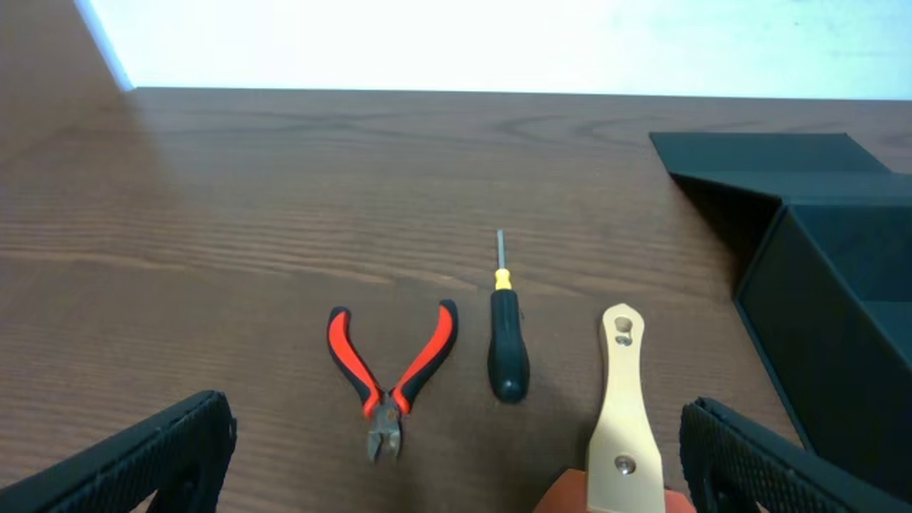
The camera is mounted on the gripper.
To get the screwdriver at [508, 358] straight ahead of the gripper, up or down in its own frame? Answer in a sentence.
For pointing at the screwdriver at [508, 358], the required vertical shift in the tool frame is down.

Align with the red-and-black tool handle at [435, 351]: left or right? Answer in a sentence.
With the gripper as reference, the red-and-black tool handle at [435, 351] sits to the left.

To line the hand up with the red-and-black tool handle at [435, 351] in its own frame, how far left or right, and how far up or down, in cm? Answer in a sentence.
The sideways and vertical offset from the gripper's axis to the red-and-black tool handle at [435, 351] is 1.4 cm to the left and 10.3 cm down.

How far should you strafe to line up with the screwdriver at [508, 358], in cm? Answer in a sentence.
The side-to-side move that centers the gripper on the screwdriver at [508, 358] is 2.8 cm to the right.

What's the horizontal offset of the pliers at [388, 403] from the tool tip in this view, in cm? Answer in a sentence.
The arm's lateral step to align the jaws with the pliers at [388, 403] is 3.9 cm to the left.

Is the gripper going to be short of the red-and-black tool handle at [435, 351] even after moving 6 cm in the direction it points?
Yes

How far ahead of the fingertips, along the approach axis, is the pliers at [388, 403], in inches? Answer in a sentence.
Looking down the gripper's axis, the fingertips are behind the pliers at [388, 403] by 4.9 in.

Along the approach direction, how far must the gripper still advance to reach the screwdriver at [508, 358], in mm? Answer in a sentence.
The approach-axis offset between the TCP and the screwdriver at [508, 358] is 143 mm.

